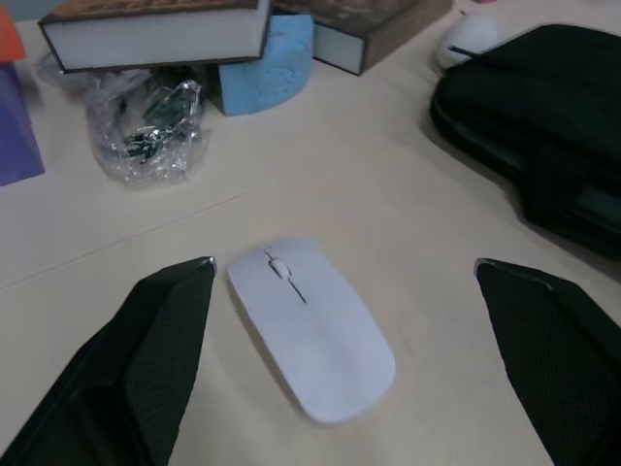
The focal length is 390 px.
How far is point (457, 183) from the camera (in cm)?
29.7
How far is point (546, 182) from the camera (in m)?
0.28
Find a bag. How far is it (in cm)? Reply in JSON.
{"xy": [495, 116], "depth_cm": 30.8}
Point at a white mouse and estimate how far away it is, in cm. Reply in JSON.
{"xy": [324, 340], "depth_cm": 20.4}
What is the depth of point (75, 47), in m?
0.31
